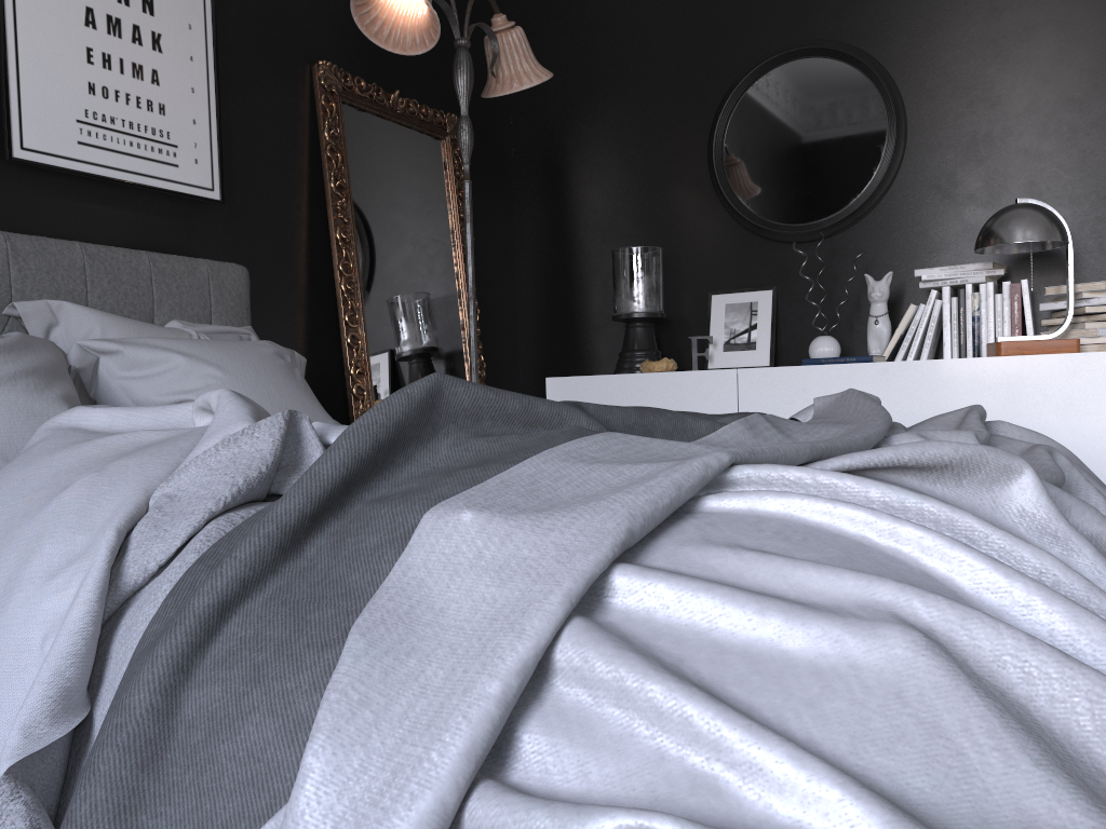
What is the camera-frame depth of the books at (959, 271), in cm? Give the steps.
Opposite edges: (914, 274), (1005, 267)
Actual size parallel to the image plane: about 38.1 cm
Size in pixels = sqrt((1005 - 914)^2 + (274 - 267)^2) = 91 px
Focal length: about 960 px
Distance from the camera = focal length * actual size / size in pixels = 960 * 38.1 / 91 = 401.9 cm
